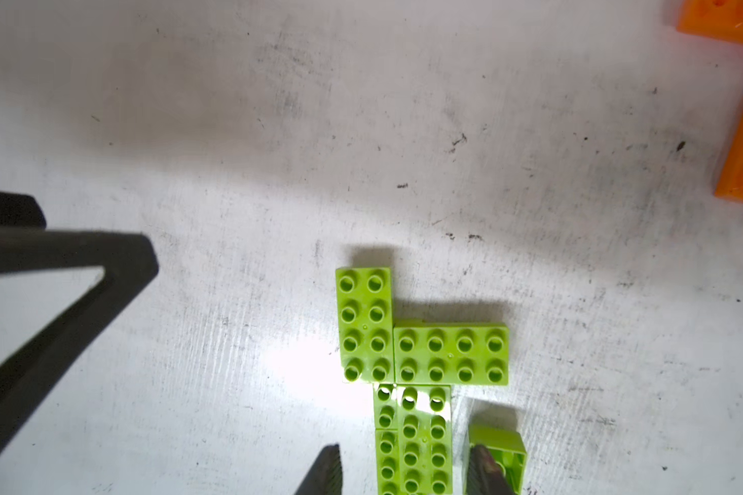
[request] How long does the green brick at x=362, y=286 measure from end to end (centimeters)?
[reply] ~6.2 centimeters
